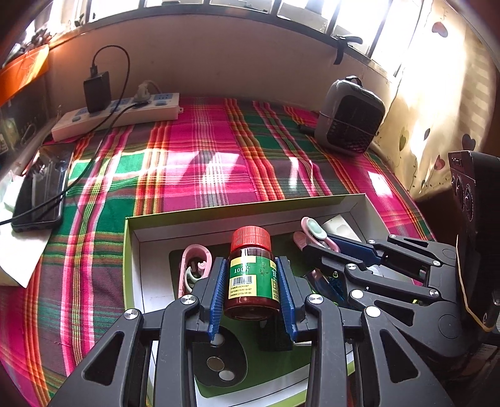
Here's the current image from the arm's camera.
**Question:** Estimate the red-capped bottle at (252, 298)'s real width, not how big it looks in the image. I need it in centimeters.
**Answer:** 2.6 centimeters.

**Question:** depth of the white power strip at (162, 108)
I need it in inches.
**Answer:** 9.8 inches.

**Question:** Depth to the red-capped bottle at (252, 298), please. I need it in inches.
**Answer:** 3.5 inches.

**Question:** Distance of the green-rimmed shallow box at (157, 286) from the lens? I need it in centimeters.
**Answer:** 12.6 centimeters.

